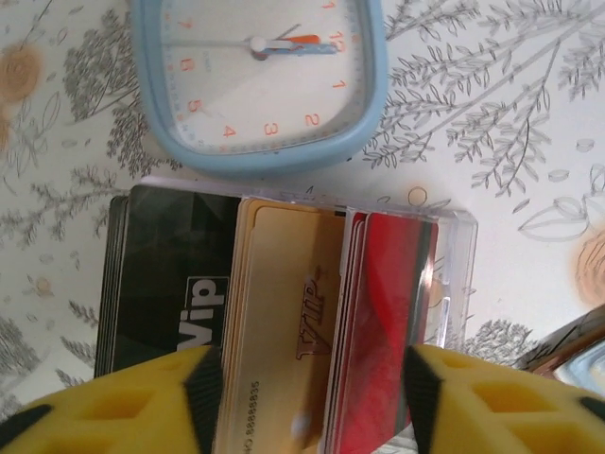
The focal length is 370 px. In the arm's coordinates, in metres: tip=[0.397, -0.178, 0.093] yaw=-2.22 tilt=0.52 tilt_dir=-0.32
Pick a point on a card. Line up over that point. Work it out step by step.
Card: at (290, 288)
Going straight down, the gripper lands at: (325, 339)
Offset right in the picture: about -0.011 m
Offset up in the picture: about 0.017 m
Picture right, in the arm's axes = (cos(yaw), sin(yaw)) = (cos(-2.22), sin(-2.22)) = (-0.605, -0.797)
Picture up, in the arm's axes = (-sin(yaw), cos(yaw)) = (0.797, -0.605)
Move = offset right * picture right + offset up * picture up = -0.011 * (-0.605, -0.797) + 0.017 * (0.797, -0.605) = (0.020, -0.002) m
Goal = tip + move = (0.397, -0.178) + (0.020, -0.002) = (0.417, -0.180) m
Distance to move = sqrt(0.020^2 + (-0.002)^2) = 0.02010 m
Lined up before the move (within 0.02 m)? 0.02010 >= 0.02, so no
